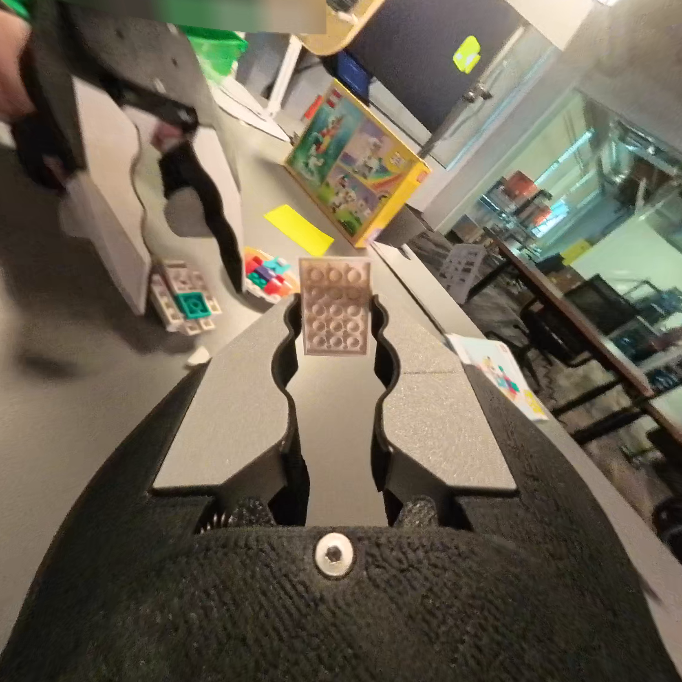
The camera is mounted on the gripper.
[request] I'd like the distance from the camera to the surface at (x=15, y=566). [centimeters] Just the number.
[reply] 10.5
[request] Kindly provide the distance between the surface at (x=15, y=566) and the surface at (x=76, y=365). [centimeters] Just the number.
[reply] 7.8
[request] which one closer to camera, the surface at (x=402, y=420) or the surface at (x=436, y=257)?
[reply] surface at (x=402, y=420)
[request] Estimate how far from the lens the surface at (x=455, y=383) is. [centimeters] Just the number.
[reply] 8.8
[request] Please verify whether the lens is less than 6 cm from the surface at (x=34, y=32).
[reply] No.
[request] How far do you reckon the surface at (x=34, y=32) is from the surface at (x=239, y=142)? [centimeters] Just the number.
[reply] 38.8
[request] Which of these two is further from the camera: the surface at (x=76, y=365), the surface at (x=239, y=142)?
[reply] surface at (x=239, y=142)
